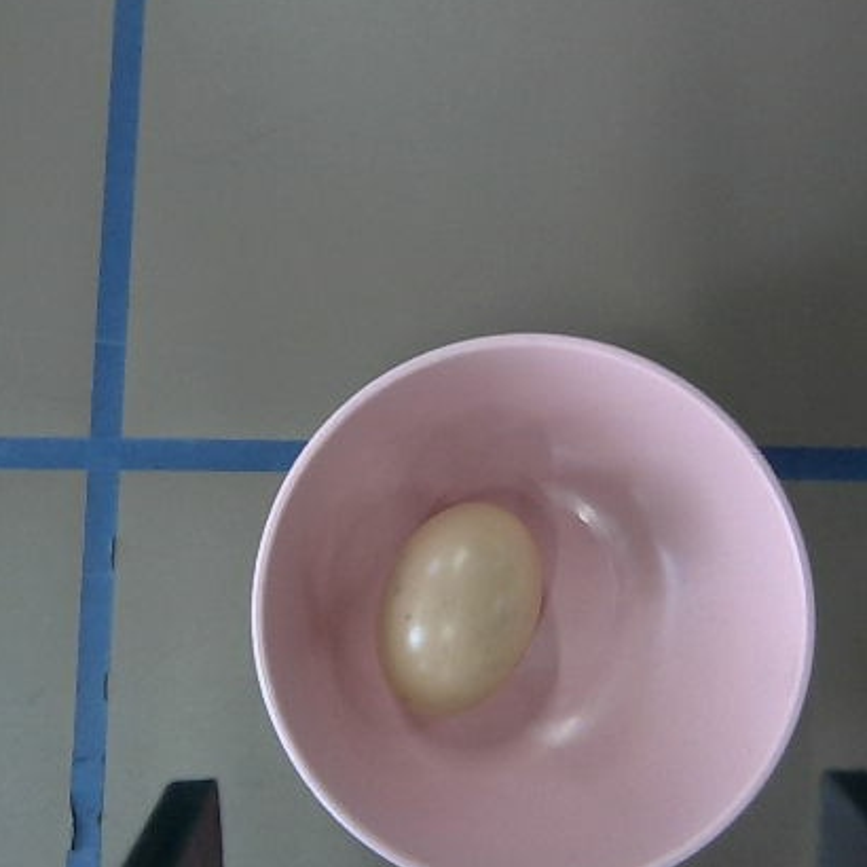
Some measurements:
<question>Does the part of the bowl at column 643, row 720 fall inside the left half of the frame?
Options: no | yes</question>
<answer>no</answer>
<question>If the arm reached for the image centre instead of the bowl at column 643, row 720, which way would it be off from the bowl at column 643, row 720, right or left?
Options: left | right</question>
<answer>left</answer>
